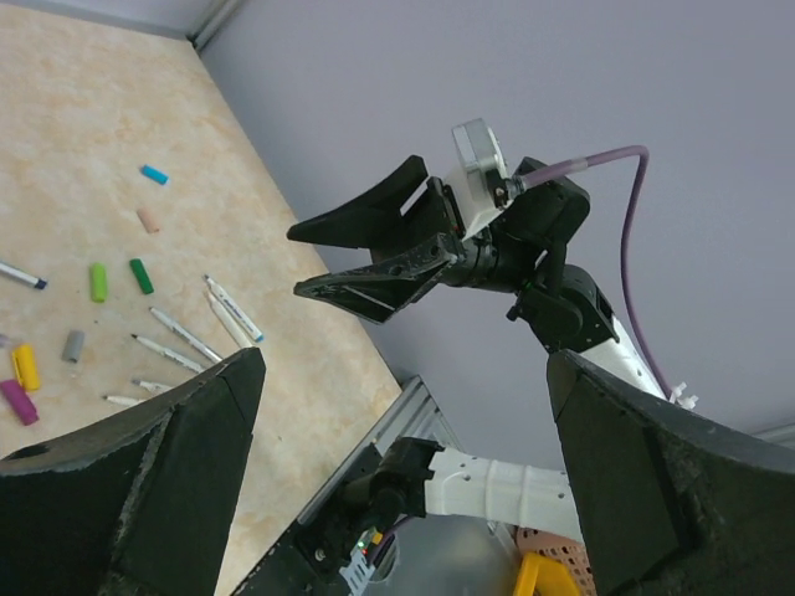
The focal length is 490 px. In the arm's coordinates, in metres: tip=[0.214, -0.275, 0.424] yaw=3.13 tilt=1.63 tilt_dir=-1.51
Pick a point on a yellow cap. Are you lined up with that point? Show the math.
Yellow cap: pixel (22, 359)
Going straight down, the gripper lands: left of the picture
Gap right in the picture ≈ -0.070 m (as if seen from straight overhead; perspective puts the point's pixel right of the landing spot)
Gap up in the picture ≈ 0.164 m
Picture right, in the arm's axes = (cos(yaw), sin(yaw)) = (cos(3.13), sin(3.13)) = (-1.000, 0.012)
Picture up, in the arm's axes = (-sin(yaw), cos(yaw)) = (-0.012, -1.000)
Move = gap right × picture right + gap up × picture up = -0.070 × (-1.000, 0.012) + 0.164 × (-0.012, -1.000) = (0.068, -0.165) m
New position = tip + move = (0.214, -0.275) + (0.068, -0.165) = (0.282, -0.440) m
Distance to move = √(0.068² + (-0.165)²) = 0.178 m
Lined up (within 0.02 m)? 0.178 ≥ 0.02, so no
